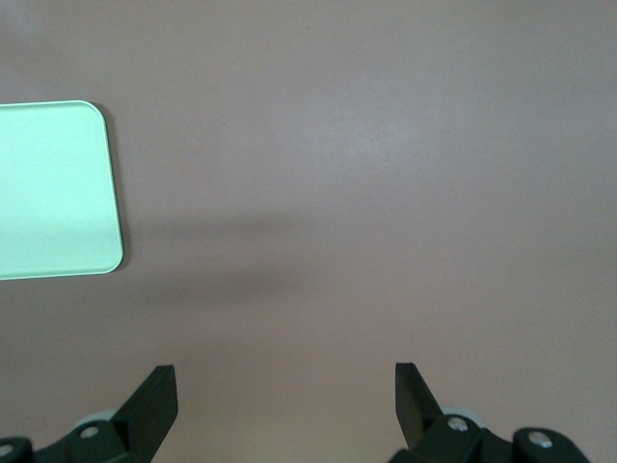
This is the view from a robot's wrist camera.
Query: How much greater is the camera distance to the point at (512, 422) than to the point at (7, 174) in m? Just the number.
Result: 0.088
Query: Give the 3D distance separating the point at (99, 348) and the point at (554, 272). [m] Just the number.
Result: 0.772
Query: Tell me how far into the scene the point at (316, 267) sits, measured from the camera. [m] Just the number.
Result: 0.607
Query: closest to cam between the point at (99, 348) and the point at (82, 441)?
Result: point at (82, 441)
Query: distance camera the point at (210, 37)
[m] Just the number.
Result: 0.547
Query: the depth at the point at (554, 272) in m? Just the number.
Result: 0.615
